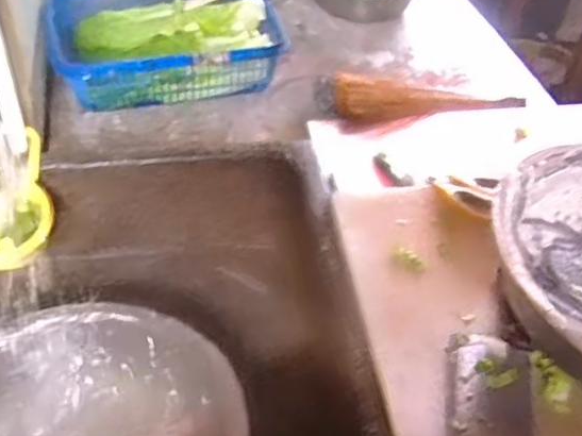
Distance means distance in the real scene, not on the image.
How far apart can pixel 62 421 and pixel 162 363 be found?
4.68 inches

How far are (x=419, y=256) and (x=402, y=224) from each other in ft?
0.186

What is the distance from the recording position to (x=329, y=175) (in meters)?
0.869

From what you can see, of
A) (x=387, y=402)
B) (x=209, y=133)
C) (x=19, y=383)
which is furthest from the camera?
(x=209, y=133)

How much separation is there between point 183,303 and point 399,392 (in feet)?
1.451

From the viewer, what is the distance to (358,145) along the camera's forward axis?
0.893 meters

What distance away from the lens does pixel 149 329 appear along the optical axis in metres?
0.757

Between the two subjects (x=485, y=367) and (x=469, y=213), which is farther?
(x=469, y=213)

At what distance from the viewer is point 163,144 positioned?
966 mm

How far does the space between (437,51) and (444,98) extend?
295mm

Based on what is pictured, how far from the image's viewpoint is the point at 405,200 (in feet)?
2.668

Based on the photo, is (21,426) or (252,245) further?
(252,245)

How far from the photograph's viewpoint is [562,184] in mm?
749

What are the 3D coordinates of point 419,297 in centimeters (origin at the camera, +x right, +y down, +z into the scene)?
(13.7, 8.5, 71.4)

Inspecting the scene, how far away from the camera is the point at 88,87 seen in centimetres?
97.6

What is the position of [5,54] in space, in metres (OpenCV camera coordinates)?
(-0.325, -0.186, 0.778)

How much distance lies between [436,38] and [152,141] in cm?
62.0

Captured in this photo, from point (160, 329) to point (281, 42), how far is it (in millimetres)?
511

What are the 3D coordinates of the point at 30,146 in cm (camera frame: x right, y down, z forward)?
(-33.1, -9.1, 86.3)

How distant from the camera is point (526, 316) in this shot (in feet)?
2.009

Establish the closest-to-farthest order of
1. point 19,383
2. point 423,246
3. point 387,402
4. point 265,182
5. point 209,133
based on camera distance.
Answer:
point 387,402 < point 19,383 < point 423,246 < point 265,182 < point 209,133

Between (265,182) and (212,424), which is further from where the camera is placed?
(265,182)

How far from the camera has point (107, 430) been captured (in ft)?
2.155
